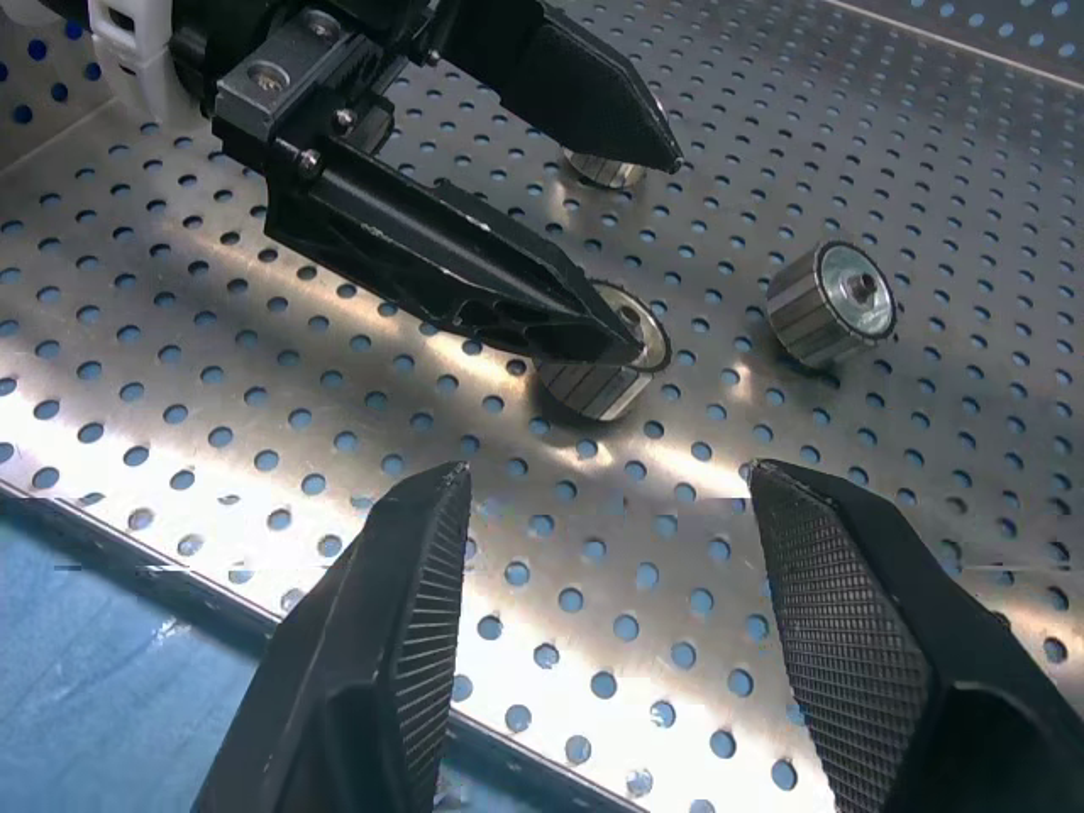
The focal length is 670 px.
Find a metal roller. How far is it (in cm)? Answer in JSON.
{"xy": [830, 300], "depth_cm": 22.0}
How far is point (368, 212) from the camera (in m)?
0.130
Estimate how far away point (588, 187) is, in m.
0.275
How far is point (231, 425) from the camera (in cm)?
19.2
